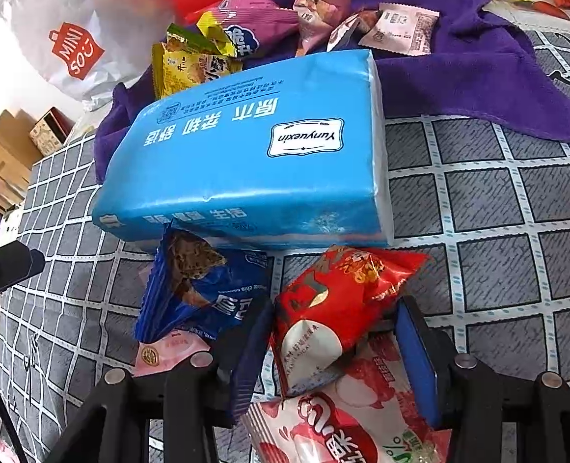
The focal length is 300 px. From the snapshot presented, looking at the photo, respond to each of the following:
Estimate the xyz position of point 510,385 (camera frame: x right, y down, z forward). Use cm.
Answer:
(6.1, 4.5, 5.9)

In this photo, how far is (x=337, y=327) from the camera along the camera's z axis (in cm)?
9.8

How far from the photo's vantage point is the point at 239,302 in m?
0.13

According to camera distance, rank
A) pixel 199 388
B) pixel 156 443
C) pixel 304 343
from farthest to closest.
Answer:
pixel 156 443, pixel 304 343, pixel 199 388

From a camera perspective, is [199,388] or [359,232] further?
[359,232]

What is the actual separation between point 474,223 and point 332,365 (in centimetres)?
9.1

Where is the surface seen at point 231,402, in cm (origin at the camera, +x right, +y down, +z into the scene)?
(-1.6, 4.5, 7.1)

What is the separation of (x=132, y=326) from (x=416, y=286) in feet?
0.55

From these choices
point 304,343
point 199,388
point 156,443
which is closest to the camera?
point 199,388

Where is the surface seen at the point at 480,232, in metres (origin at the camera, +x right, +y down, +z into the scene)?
(0.090, 0.001, 0.119)

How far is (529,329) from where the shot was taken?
9.2cm

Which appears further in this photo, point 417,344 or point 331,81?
point 331,81

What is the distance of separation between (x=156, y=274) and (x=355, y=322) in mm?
80

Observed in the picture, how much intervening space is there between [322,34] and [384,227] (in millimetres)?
191

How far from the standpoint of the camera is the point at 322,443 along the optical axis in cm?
8.9

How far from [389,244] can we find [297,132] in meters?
0.06

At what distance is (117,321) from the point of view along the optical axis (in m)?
0.18

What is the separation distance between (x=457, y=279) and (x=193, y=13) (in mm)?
416

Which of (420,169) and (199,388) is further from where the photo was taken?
(420,169)

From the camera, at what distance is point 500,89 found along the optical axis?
12.1 cm

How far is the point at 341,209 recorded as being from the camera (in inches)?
3.91

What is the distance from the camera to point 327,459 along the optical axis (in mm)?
85

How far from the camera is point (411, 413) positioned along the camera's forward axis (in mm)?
86
